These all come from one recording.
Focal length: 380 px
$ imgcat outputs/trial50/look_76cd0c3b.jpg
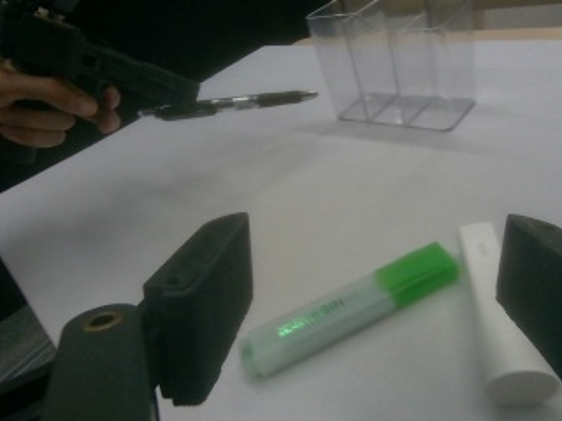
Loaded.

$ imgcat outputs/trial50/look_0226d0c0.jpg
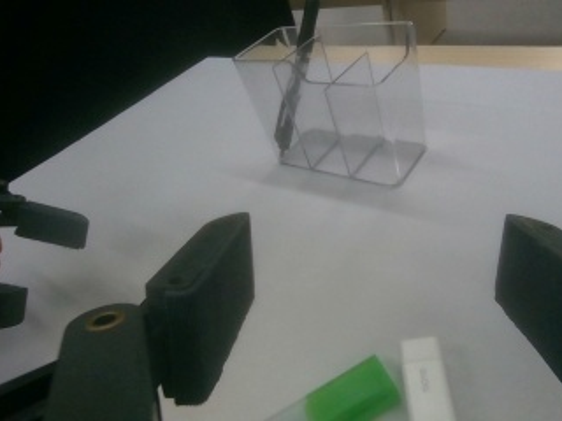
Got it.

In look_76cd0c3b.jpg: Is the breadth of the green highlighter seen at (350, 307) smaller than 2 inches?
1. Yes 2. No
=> 1.
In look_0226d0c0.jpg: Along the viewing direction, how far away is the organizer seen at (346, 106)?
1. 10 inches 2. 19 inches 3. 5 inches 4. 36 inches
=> 1.
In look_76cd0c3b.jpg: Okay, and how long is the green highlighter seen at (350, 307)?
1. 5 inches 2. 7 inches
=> 1.
